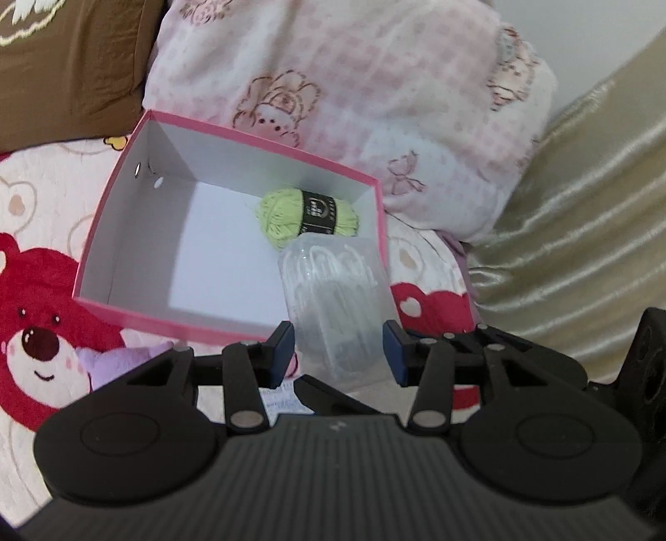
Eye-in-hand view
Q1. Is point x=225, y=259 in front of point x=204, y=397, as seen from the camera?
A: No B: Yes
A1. A

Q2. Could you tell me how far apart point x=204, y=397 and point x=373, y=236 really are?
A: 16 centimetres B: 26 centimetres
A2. B

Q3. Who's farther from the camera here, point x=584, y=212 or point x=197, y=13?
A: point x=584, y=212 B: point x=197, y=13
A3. A

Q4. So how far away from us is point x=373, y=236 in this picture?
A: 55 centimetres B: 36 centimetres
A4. B

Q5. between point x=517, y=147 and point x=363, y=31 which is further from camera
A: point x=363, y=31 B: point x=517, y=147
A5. B

